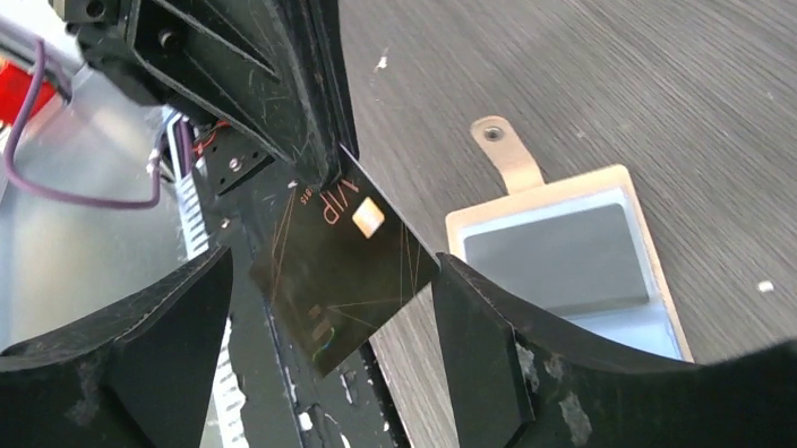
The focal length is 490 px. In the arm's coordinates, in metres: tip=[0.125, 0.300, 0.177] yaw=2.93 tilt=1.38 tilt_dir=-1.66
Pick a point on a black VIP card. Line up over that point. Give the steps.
Black VIP card: pixel (342, 267)
Going straight down, the gripper lands at: (345, 271)
Gap right in the picture ~ -0.001 m
Gap up in the picture ~ 0.002 m
Picture right, in the arm's axes = (cos(yaw), sin(yaw)) = (cos(2.93), sin(2.93)) = (-0.978, 0.210)
Picture up, in the arm's axes = (-sin(yaw), cos(yaw)) = (-0.210, -0.978)
Move = gap right * picture right + gap up * picture up = -0.001 * (-0.978, 0.210) + 0.002 * (-0.210, -0.978) = (0.001, -0.002) m
New position = tip + move = (0.125, 0.300) + (0.001, -0.002) = (0.126, 0.298) m
Distance to move = sqrt(0.001**2 + (-0.002)**2) = 0.002 m
Lined up already (within 0.02 m)? 0.002 < 0.02, so yes
